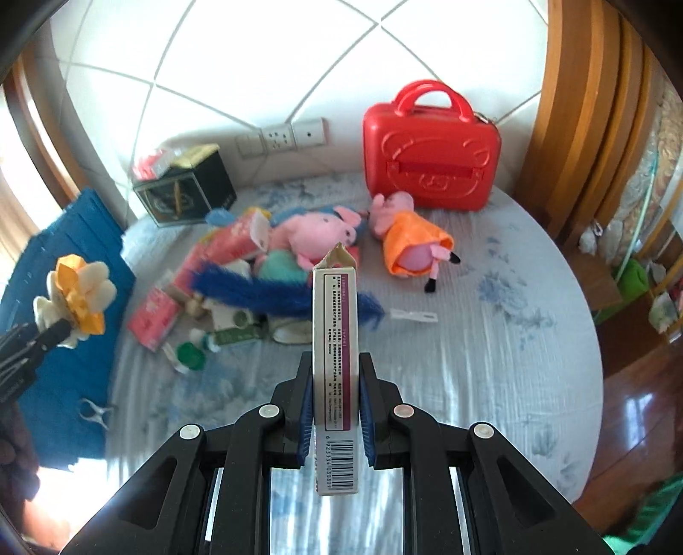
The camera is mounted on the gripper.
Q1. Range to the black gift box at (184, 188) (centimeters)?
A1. Roughly 55.7 centimeters from the viewpoint.

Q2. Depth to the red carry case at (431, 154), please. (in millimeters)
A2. Looks like 451 millimeters.

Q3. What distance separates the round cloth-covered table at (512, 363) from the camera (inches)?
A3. Close to 14.3 inches.

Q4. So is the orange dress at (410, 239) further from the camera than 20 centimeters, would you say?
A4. yep

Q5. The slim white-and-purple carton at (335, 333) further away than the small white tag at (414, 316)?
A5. nope

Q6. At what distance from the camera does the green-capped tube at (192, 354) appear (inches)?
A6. 16.0 inches from the camera.

